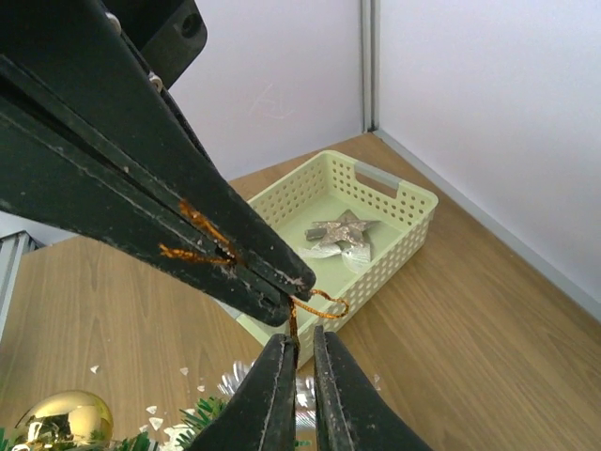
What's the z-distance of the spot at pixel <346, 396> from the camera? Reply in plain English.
The spot at pixel <346, 396> appears at a camera distance of 6.1 cm.
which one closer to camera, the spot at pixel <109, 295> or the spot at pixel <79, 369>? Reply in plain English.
In the comparison between the spot at pixel <109, 295> and the spot at pixel <79, 369>, the closer to the camera is the spot at pixel <79, 369>.
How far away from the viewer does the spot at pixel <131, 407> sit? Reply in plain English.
Seen from the camera, the spot at pixel <131, 407> lies at a depth of 42.0 cm.
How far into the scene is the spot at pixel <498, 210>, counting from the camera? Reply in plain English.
The spot at pixel <498, 210> is at a depth of 56.4 cm.
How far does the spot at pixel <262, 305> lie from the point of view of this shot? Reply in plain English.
From where the picture was taken, the spot at pixel <262, 305> is about 6.6 cm away.
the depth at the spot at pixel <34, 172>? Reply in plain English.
From where the picture was taken, the spot at pixel <34, 172> is about 5.4 cm away.
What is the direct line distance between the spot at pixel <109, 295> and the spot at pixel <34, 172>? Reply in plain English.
The spot at pixel <109, 295> and the spot at pixel <34, 172> sit about 56.3 cm from each other.
